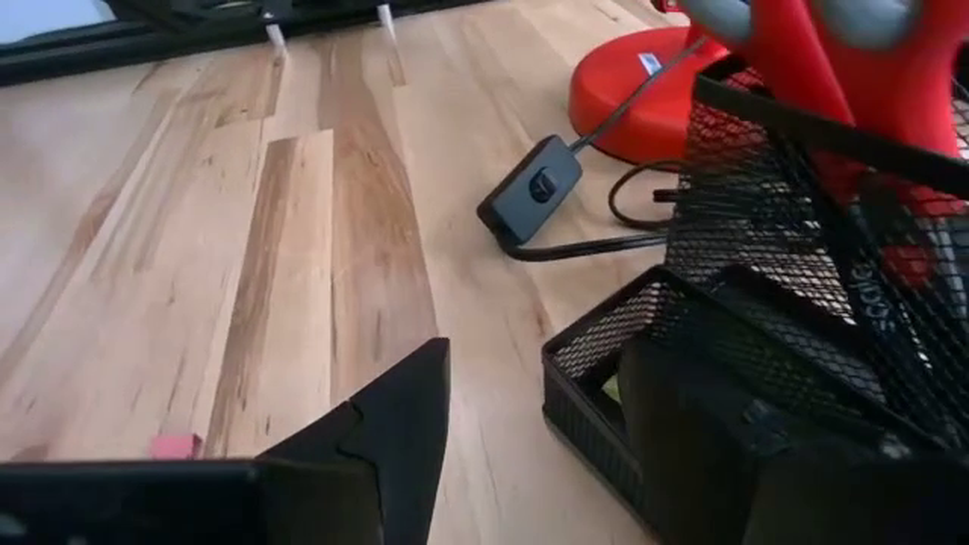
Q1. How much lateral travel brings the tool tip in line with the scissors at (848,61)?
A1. Right: 5.3 centimeters.

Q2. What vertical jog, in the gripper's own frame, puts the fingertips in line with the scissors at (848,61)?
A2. Up: 6.0 centimeters.

